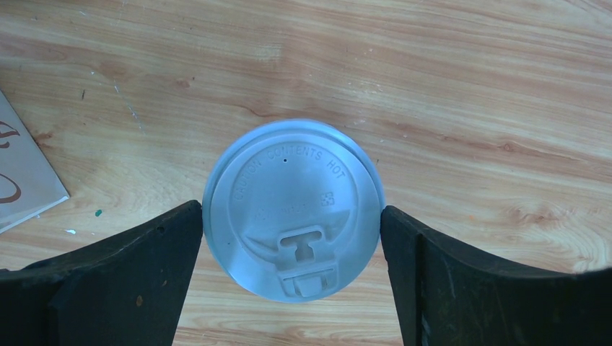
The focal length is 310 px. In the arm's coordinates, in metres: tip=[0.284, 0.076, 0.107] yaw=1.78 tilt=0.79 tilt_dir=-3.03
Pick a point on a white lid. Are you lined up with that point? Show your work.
White lid: pixel (294, 201)
Going straight down, the gripper lands at: (290, 208)
Error right in the picture ≈ 0.001 m
Error up in the picture ≈ 0.006 m
Picture right, in the arm's axes = (cos(yaw), sin(yaw)) = (cos(1.78), sin(1.78)) = (-0.208, 0.978)
Picture up, in the arm's axes = (-sin(yaw), cos(yaw)) = (-0.978, -0.208)
Move = error right × picture right + error up × picture up = 0.001 × (-0.208, 0.978) + 0.006 × (-0.978, -0.208) = (-0.006, 0.000) m
Target = tip + move = (0.284, 0.076) + (-0.006, 0.000) = (0.278, 0.076) m
Distance to move = √((-0.006)² + 0.000²) = 0.006 m
Lined up (within 0.02 m)? 0.006 < 0.02, so yes
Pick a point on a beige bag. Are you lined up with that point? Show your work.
Beige bag: pixel (32, 191)
Going straight down, the gripper lands at: (290, 208)
Error right in the picture ≈ -0.164 m
Error up in the picture ≈ 0.001 m
Picture right, in the arm's axes = (cos(yaw), sin(yaw)) = (cos(1.78), sin(1.78)) = (-0.208, 0.978)
Picture up, in the arm's axes = (-sin(yaw), cos(yaw)) = (-0.978, -0.208)
Move = error right × picture right + error up × picture up = -0.164 × (-0.208, 0.978) + 0.001 × (-0.978, -0.208) = (0.033, -0.161) m
Target = tip + move = (0.284, 0.076) + (0.033, -0.161) = (0.317, -0.085) m
Distance to move = √(0.033² + (-0.161)²) = 0.164 m
Lined up (within 0.02 m)? 0.164 ≥ 0.02, so no
